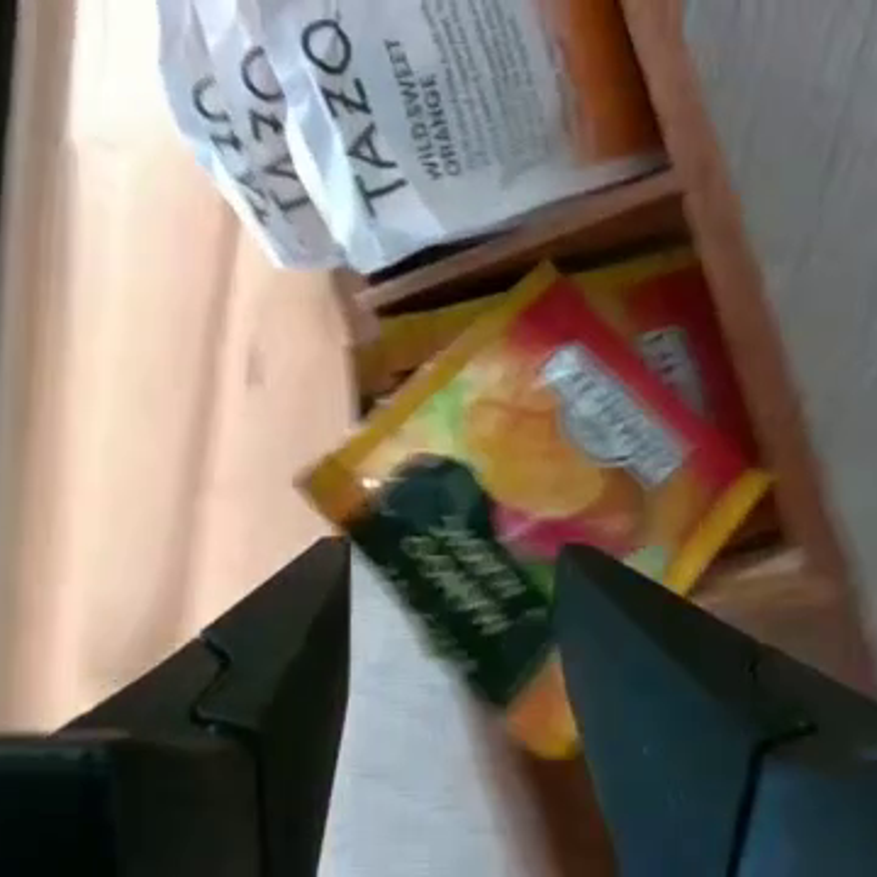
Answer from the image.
**Question:** If this photo were flipped vertically, top to bottom, would the yellow-red sachet at [585, 425] be on the left or right side of the dark sachet at [451, 581]?
**Answer:** Right.

**Question:** Counting objects from the left edge of the photo, would the yellow-red sachet at [585, 425] be counted before the dark sachet at [451, 581]?
**Answer:** No.

